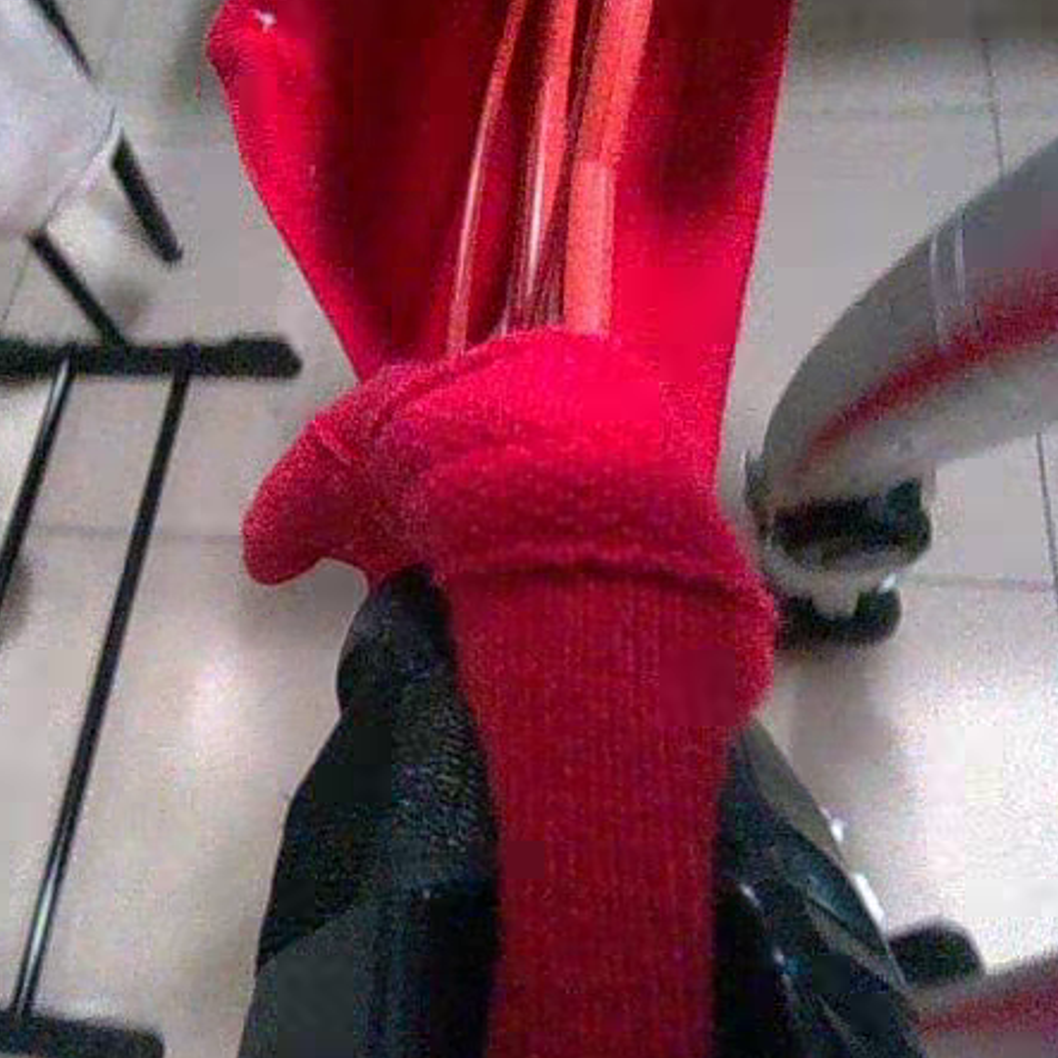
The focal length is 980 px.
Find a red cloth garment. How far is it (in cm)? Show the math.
Pixel: (529, 464)
Opposite edges: (413, 363), (709, 1019)
Size in pixels = √((709 − 413)² + (1019 − 363)²) = 720 px
Actual size ≈ 4.8 cm
Depth = focal length × actual size / size in pixels = 980 × 4.8 / 720 = 6.5 cm
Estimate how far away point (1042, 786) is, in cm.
75.4
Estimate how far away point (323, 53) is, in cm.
17.1
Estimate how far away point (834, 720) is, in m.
0.797
